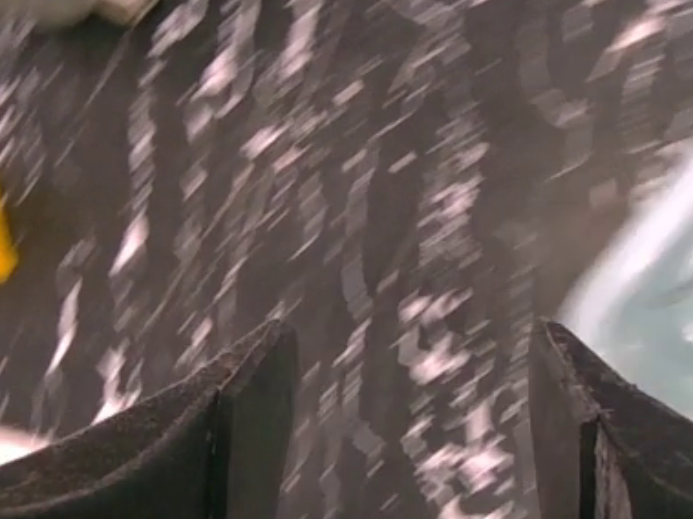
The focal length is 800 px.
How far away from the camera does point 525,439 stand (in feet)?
1.222

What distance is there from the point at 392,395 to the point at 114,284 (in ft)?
0.590

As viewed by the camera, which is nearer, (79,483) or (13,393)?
(79,483)

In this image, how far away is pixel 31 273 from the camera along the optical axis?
1.639 ft

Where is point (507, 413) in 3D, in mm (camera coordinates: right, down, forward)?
(78, 74, 377)

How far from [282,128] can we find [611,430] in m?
0.363

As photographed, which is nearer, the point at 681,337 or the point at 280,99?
the point at 681,337

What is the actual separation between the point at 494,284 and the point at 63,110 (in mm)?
283

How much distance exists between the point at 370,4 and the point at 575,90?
0.390 feet

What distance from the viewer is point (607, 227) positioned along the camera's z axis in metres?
0.359

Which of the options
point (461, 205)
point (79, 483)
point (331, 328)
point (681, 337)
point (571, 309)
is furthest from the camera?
point (331, 328)

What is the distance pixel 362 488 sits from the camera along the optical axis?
406 mm

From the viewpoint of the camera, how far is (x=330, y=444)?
41.5 centimetres

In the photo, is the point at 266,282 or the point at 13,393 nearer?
the point at 266,282

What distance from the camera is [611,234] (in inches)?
14.11

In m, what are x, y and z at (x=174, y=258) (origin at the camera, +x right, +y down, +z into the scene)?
(-0.093, -0.001, 0.458)

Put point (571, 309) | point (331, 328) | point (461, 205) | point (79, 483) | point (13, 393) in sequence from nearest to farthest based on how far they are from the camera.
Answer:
1. point (79, 483)
2. point (571, 309)
3. point (461, 205)
4. point (331, 328)
5. point (13, 393)

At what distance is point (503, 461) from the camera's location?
0.377 metres

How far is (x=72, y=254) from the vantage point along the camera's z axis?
1.601 ft

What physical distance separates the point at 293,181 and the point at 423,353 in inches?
4.53

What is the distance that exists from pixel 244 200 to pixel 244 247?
26mm

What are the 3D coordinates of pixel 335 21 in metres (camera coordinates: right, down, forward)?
(-0.004, -0.126, 0.421)

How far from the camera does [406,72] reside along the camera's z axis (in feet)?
1.325
